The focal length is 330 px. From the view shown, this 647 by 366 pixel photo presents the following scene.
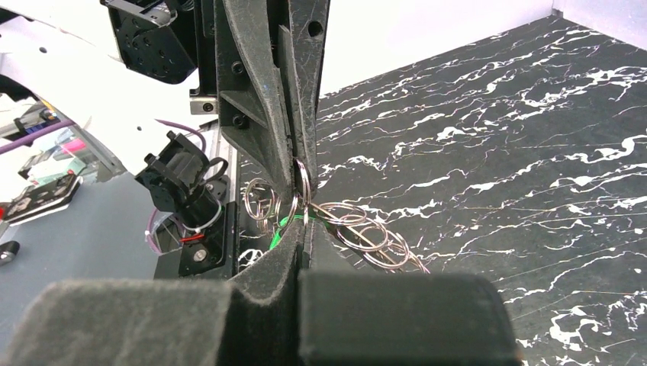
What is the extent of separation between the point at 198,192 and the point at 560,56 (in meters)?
0.652

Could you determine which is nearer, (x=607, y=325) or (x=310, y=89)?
(x=310, y=89)

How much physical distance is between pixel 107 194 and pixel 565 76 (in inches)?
34.83

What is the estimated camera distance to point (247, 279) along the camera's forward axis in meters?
0.081

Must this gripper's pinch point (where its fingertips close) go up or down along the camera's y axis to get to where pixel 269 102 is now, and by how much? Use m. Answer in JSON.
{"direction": "up", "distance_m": 0.054}

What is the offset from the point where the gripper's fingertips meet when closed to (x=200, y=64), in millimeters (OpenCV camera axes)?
(-62, -86, 36)

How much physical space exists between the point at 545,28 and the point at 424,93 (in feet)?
0.971

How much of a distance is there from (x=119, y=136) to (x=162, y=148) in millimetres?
49

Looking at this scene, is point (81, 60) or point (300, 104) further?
point (81, 60)

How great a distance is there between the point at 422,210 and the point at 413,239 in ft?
0.153

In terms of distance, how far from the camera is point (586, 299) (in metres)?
0.305

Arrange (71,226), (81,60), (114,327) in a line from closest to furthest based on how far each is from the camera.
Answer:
(114,327)
(81,60)
(71,226)

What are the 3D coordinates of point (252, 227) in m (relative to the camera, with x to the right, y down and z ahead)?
(-0.106, 0.062, 0.495)

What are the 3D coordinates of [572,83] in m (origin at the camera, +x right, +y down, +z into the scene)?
(0.394, -0.163, 0.519)

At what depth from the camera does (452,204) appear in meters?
0.422

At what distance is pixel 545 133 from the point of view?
46.1cm

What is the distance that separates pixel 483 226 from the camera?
1.272 ft

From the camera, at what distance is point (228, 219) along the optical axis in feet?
1.697

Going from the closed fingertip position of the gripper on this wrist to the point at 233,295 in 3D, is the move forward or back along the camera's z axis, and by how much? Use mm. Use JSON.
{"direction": "back", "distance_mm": 112}

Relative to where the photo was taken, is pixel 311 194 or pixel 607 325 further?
pixel 607 325

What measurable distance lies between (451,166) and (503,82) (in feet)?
0.741

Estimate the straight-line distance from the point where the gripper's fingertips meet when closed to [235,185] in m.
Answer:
0.456

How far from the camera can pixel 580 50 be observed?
0.573 m

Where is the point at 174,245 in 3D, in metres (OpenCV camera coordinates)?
(-0.235, 0.092, 0.517)

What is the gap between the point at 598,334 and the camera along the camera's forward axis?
283 millimetres

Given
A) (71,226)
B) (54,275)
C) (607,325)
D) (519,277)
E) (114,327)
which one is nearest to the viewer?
(114,327)

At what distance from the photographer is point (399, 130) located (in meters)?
0.560
